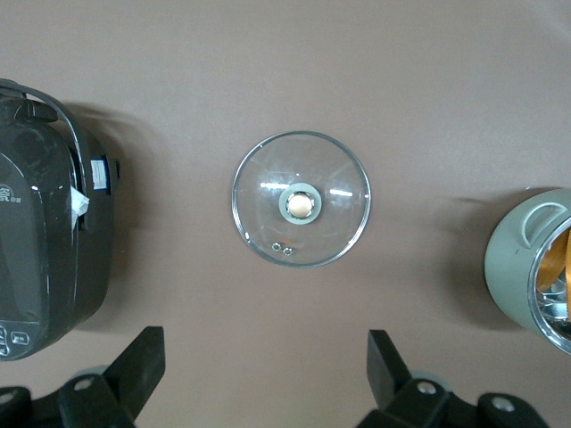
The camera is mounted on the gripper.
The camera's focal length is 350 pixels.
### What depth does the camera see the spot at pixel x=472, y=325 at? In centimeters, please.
roughly 62.8 centimeters

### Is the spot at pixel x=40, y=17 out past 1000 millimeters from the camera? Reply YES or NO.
NO

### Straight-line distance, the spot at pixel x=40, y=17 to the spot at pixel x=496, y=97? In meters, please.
roughly 0.772 meters

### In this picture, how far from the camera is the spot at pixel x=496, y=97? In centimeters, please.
roughly 57.0 centimeters

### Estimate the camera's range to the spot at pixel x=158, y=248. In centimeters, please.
roughly 63.0 centimeters

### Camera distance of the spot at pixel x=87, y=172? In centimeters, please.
roughly 47.7 centimeters

